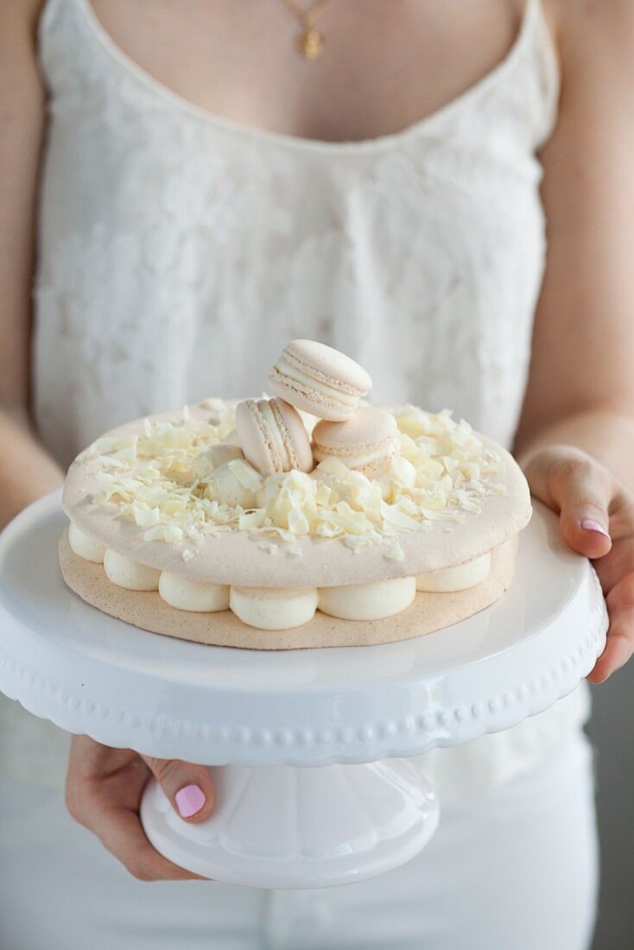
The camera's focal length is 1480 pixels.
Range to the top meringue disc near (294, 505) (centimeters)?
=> 66 cm
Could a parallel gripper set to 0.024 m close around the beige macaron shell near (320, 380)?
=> no
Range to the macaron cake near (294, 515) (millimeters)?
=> 661 mm
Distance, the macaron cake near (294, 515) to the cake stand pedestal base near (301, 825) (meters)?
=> 0.16 m
